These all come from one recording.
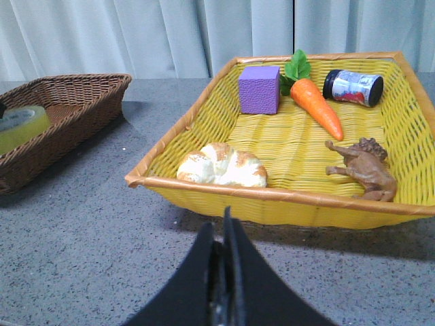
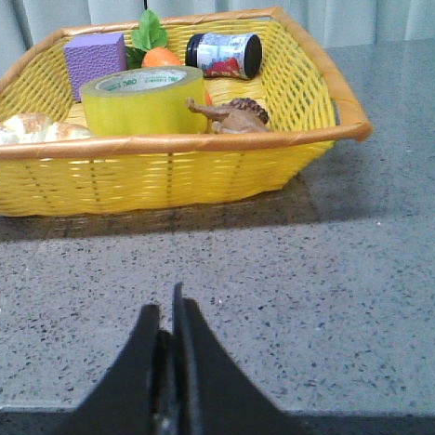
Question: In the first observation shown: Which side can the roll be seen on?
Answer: Left

